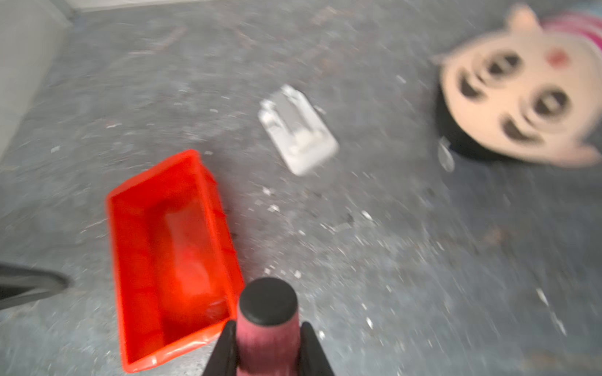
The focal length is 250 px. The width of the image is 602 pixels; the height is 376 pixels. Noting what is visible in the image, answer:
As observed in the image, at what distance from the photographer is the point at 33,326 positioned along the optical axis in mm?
311

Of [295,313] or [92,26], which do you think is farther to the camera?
[92,26]

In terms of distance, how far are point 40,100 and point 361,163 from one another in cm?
67.1

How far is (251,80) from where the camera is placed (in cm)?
38.0

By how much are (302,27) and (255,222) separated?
29.8cm

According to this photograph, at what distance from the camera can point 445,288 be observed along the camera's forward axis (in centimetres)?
26.0

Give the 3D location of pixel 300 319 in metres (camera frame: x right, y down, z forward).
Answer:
(-0.002, 0.134, 0.268)

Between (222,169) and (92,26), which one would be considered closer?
(222,169)

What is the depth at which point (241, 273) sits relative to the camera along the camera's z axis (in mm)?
286

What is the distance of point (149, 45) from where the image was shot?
1.481 feet

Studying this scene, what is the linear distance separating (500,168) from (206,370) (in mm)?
329

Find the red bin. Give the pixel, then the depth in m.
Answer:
(178,253), 0.310 m

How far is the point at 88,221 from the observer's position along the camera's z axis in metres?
0.351

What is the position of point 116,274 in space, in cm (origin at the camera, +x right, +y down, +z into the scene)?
(-20.9, 9.2, 25.4)

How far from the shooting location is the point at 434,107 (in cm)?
31.9

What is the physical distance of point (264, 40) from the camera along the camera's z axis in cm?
40.0

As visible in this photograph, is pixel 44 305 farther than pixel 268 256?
Yes

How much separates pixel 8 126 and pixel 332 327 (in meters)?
0.803
